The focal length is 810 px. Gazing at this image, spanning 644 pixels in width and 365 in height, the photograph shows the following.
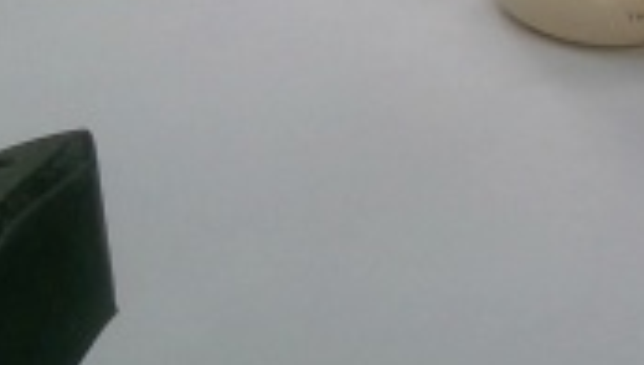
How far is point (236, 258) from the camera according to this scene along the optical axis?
0.258m

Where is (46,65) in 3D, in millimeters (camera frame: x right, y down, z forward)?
(-115, -50, 354)

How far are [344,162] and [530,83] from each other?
3.99 inches

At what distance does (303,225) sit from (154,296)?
0.172 ft

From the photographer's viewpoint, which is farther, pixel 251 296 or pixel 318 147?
pixel 318 147

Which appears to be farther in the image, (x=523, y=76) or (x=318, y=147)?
(x=523, y=76)

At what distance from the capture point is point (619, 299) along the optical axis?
0.243 m

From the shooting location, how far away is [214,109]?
12.86 inches

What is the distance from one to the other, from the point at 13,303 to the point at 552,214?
0.226 m

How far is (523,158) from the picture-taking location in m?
0.302

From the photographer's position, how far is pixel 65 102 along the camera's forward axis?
13.01 inches

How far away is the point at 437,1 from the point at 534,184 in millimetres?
157

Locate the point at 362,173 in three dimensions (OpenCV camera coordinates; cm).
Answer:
(1.6, -0.4, 29.4)

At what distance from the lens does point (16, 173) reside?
0.081 meters

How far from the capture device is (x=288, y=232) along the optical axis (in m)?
0.268

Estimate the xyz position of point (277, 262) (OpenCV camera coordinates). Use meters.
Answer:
(-0.013, 0.024, 0.257)

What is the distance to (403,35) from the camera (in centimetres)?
38.1

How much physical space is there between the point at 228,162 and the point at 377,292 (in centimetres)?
8.3

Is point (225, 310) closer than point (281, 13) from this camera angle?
Yes

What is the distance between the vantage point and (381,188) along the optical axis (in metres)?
0.286

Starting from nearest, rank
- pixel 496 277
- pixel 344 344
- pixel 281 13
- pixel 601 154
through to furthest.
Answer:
pixel 344 344 < pixel 496 277 < pixel 601 154 < pixel 281 13

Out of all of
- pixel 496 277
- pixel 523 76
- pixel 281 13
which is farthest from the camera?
pixel 281 13

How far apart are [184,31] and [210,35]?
0.53 inches
